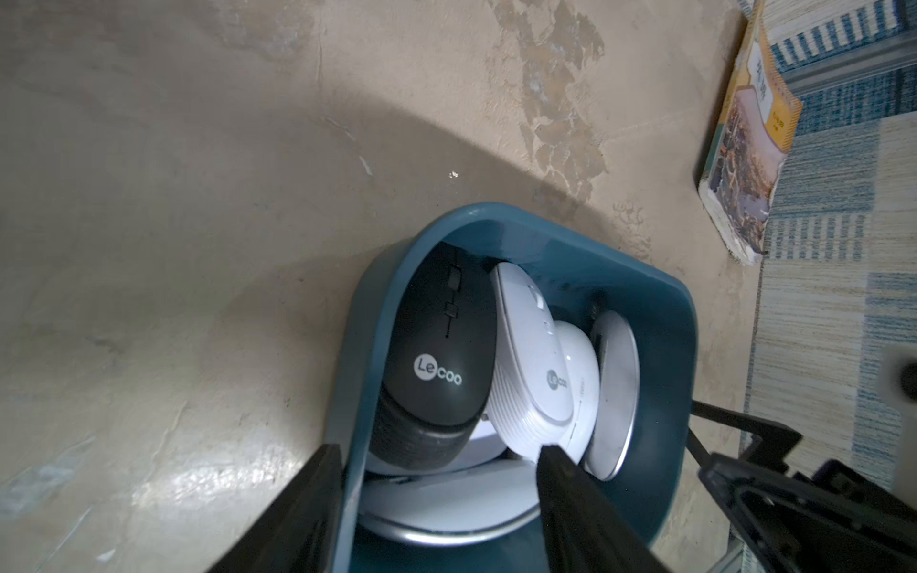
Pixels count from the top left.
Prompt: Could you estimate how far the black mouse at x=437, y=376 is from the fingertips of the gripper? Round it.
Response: 3 cm

